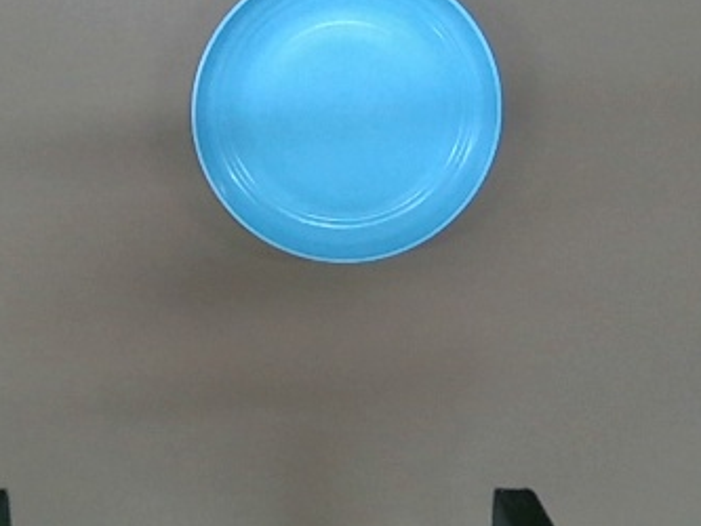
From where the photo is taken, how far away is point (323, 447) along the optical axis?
0.64m

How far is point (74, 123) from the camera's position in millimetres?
527

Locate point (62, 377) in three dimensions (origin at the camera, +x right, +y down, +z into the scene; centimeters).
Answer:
(-21.3, 8.4, 59.7)

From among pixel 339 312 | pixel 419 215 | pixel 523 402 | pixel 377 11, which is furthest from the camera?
pixel 523 402

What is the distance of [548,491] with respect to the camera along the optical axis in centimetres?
66.6

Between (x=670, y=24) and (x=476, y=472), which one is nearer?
(x=670, y=24)

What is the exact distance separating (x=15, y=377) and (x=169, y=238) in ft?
0.53

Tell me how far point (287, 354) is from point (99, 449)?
0.16m

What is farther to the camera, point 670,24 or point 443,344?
point 443,344

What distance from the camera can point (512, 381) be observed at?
2.053 feet

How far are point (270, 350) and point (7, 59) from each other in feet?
0.89

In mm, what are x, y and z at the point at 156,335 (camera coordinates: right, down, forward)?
(-140, 52, 589)

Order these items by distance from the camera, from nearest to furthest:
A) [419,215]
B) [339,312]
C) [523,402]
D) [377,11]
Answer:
[377,11] < [419,215] < [339,312] < [523,402]

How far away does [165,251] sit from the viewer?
1.855ft

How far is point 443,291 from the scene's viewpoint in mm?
592

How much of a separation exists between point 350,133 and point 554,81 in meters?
0.14

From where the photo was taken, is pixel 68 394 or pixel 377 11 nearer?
pixel 377 11

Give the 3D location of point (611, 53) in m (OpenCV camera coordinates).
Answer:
(0.171, -0.138, 0.537)

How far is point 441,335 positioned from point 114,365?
0.786 feet

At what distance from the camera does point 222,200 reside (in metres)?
0.53

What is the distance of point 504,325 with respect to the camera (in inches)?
23.88

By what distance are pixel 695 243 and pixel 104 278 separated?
16.55 inches

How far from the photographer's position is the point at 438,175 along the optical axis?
55.1 centimetres
